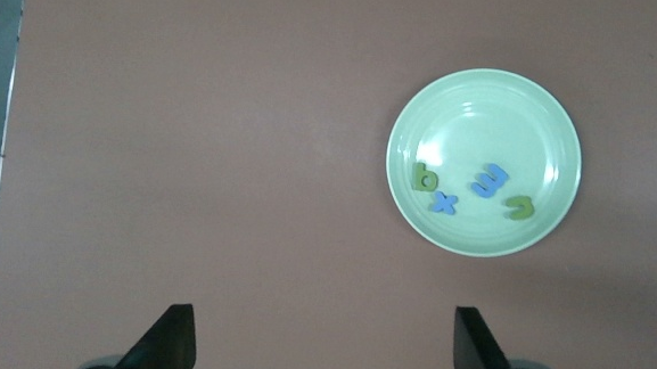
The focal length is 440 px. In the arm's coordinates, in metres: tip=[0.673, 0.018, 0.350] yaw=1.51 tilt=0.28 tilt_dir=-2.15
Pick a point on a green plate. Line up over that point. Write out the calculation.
Green plate: pixel (497, 108)
Where the gripper would land: (419, 232)
Error right in the image: about 0.089 m
Error up in the image: about 0.138 m
Image right, in the arm's axes = (cos(yaw), sin(yaw)) = (cos(1.51), sin(1.51)) = (0.061, 0.998)
Image up, in the arm's axes = (-sin(yaw), cos(yaw)) = (-0.998, 0.061)
Move = error right * image right + error up * image up = 0.089 * (0.061, 0.998) + 0.138 * (-0.998, 0.061) = (-0.132, 0.097) m
Goal = tip + move = (0.673, 0.018) + (-0.132, 0.097) = (0.541, 0.115) m
Length of the move = sqrt((-0.132)^2 + 0.097^2) = 0.164 m
Lined up already (within 0.02 m)? 0.164 >= 0.02, so no
